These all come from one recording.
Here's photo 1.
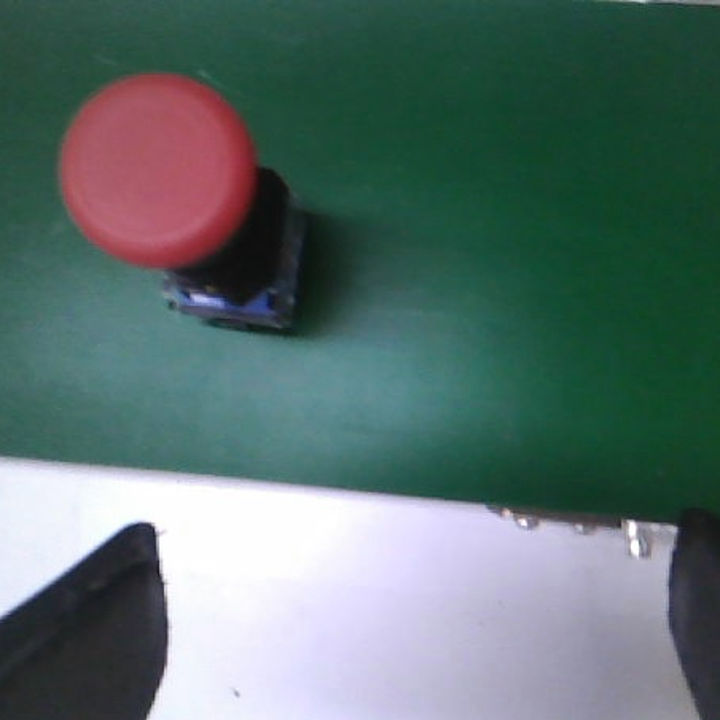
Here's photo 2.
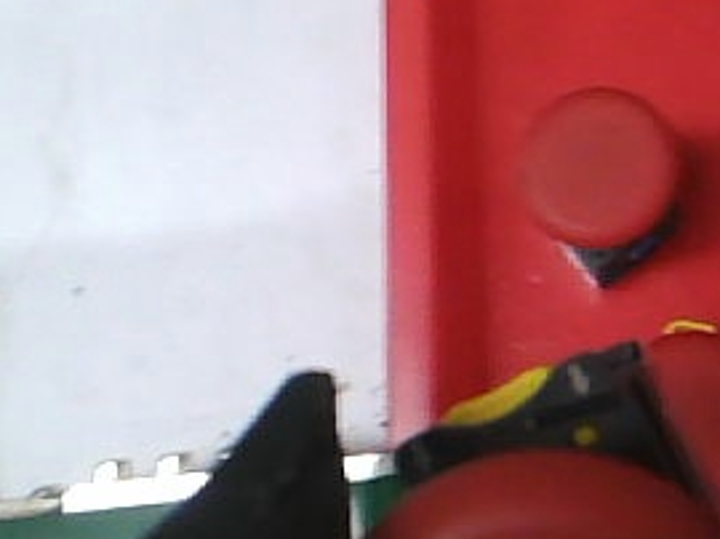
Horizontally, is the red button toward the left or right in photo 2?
Right.
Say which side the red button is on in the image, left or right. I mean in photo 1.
Left.
